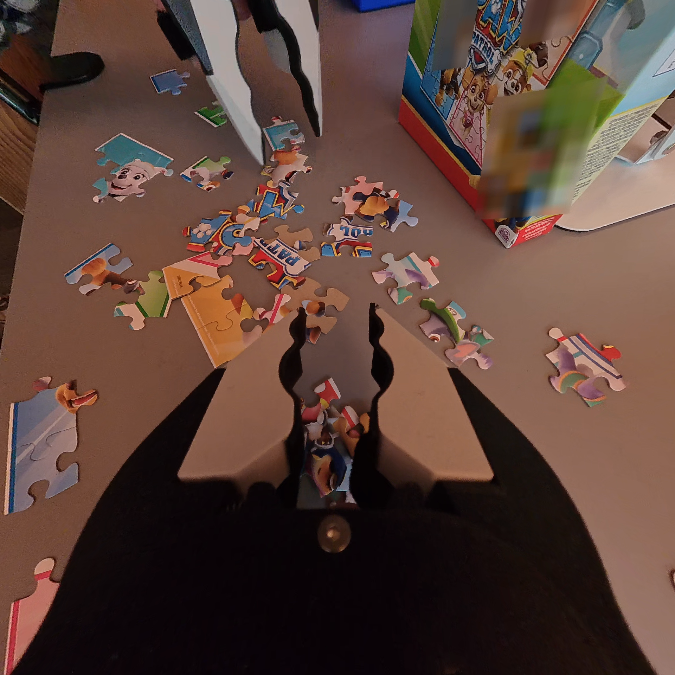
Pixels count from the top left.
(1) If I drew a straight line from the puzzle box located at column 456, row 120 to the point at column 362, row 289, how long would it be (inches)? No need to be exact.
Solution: 6
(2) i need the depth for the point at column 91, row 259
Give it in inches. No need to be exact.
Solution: 9
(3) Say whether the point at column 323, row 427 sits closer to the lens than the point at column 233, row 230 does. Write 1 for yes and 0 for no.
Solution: 1
